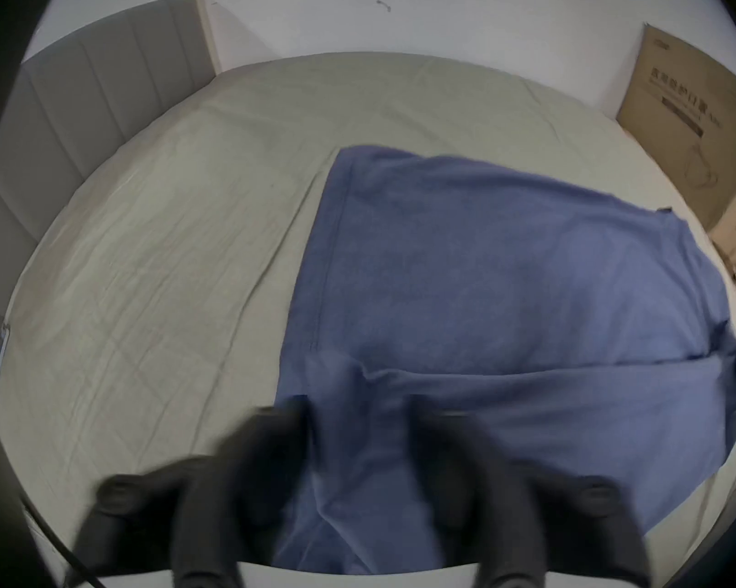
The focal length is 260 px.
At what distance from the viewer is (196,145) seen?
0.261m

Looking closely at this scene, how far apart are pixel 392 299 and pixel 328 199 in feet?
0.323

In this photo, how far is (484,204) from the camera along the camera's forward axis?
0.193 metres

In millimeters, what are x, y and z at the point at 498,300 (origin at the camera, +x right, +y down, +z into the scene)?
(82, 4, 150)

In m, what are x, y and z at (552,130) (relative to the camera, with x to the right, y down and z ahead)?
(0.306, -0.263, 0.297)

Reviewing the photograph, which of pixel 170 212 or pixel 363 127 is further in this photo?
pixel 363 127

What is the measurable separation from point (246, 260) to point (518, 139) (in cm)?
34.4

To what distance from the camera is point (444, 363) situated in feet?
0.475

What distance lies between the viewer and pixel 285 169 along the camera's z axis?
21.6cm

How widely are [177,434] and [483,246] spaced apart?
0.232 metres

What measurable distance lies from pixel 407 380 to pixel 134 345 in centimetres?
19.0

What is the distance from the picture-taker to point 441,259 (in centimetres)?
16.5

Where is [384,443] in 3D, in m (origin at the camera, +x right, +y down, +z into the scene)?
(0.010, 0.083, 0.128)

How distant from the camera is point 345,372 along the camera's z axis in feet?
0.461

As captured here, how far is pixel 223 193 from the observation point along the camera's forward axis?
20.2cm

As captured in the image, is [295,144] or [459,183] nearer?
[459,183]

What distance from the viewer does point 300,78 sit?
390 millimetres

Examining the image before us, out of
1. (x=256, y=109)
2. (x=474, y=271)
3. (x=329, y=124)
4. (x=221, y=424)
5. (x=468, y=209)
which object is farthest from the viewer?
(x=256, y=109)

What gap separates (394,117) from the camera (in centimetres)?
27.1

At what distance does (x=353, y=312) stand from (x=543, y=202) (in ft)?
0.659

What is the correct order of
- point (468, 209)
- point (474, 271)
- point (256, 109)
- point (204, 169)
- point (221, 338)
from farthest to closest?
point (256, 109)
point (204, 169)
point (468, 209)
point (474, 271)
point (221, 338)

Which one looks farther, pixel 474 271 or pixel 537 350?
pixel 474 271

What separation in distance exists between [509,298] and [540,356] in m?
0.042
